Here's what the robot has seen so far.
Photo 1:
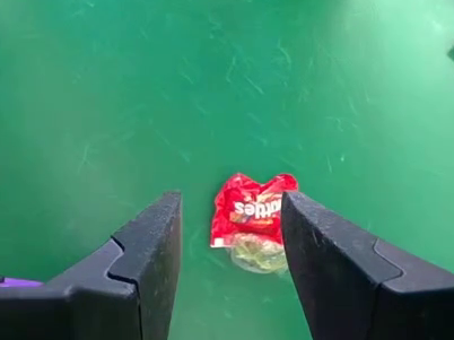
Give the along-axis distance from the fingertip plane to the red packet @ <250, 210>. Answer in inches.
7.7

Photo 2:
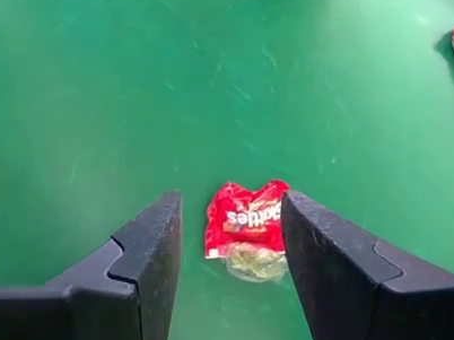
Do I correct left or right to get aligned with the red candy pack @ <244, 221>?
right

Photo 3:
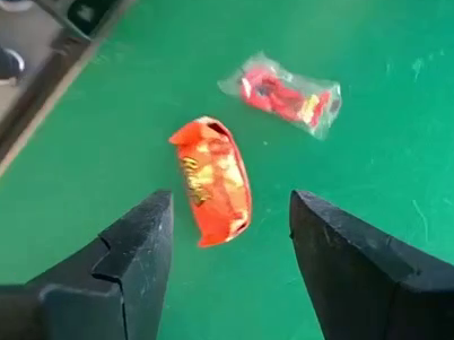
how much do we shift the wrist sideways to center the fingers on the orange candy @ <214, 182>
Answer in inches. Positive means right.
-0.2

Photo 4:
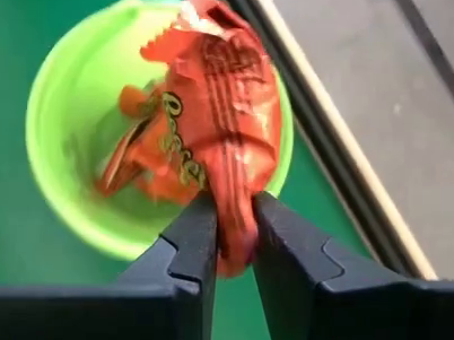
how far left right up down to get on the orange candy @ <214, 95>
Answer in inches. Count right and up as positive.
(-0.3, +1.3)

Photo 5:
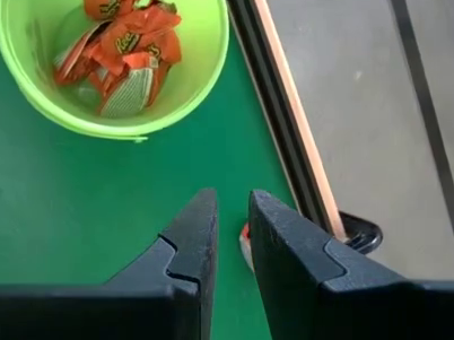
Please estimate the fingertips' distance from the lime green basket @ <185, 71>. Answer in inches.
8.5

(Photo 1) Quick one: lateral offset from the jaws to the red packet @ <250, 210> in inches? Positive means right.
+1.2

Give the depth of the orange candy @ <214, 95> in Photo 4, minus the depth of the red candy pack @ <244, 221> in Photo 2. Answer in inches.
-8.9

